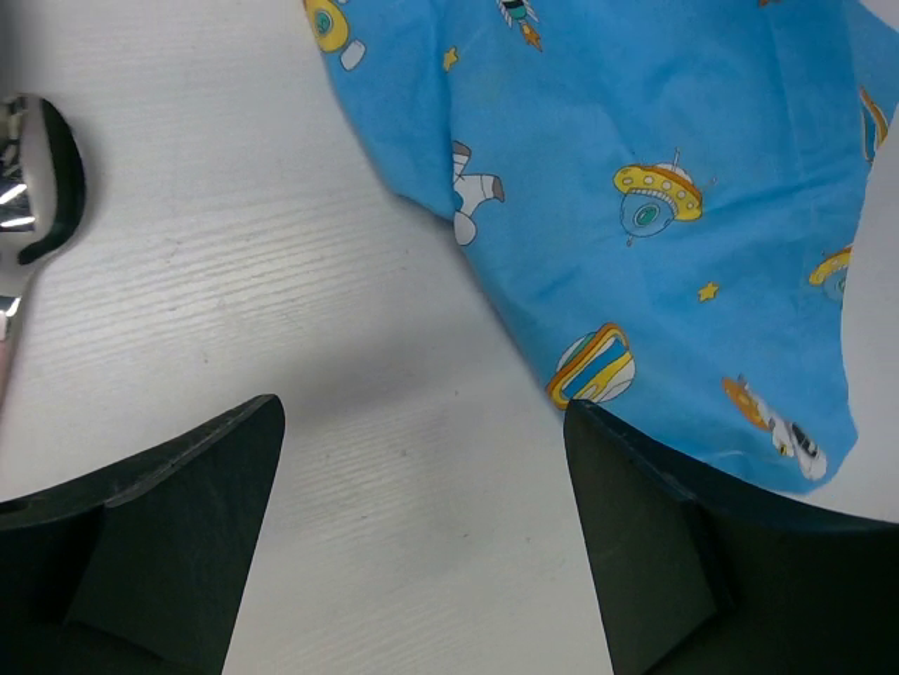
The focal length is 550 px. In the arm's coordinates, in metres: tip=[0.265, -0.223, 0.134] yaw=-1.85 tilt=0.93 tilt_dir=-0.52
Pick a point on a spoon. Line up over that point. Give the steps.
Spoon: at (42, 176)
Where the gripper would land: (357, 385)
Error right in the image ≈ -0.124 m
Error up in the image ≈ 0.082 m
Image right, in the arm's axes = (cos(yaw), sin(yaw)) = (cos(-1.85), sin(-1.85)) = (-0.276, -0.961)
Image up, in the arm's axes = (-sin(yaw), cos(yaw)) = (0.961, -0.276)
Move = error right × image right + error up × image up = -0.124 × (-0.276, -0.961) + 0.082 × (0.961, -0.276) = (0.113, 0.097) m
Target = tip + move = (0.265, -0.223) + (0.113, 0.097) = (0.378, -0.126) m
Distance to move = √(0.113² + 0.097²) = 0.149 m
Lined up to begin with (within 0.02 m)? 0.149 ≥ 0.02, so no
